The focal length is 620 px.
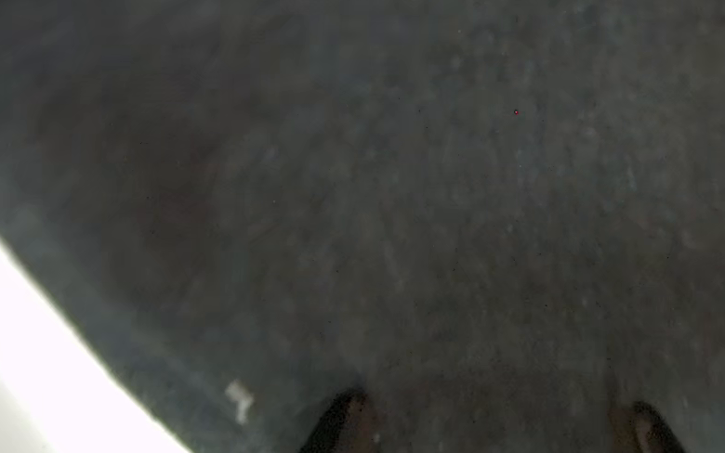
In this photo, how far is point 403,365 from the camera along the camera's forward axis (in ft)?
0.361

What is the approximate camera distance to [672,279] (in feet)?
0.320

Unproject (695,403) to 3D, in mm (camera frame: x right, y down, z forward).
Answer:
(56, 28, 104)

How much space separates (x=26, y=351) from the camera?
16.2 centimetres

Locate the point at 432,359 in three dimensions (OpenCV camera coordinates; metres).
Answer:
(0.013, 0.020, 0.109)

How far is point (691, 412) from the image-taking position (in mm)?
104

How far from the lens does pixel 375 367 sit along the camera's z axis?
0.111 m

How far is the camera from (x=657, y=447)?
0.083 metres

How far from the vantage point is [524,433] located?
0.363 ft

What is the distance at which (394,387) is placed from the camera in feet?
0.365

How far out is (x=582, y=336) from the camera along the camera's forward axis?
0.340 ft

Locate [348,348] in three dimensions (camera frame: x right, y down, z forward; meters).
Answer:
(-0.001, 0.018, 0.111)
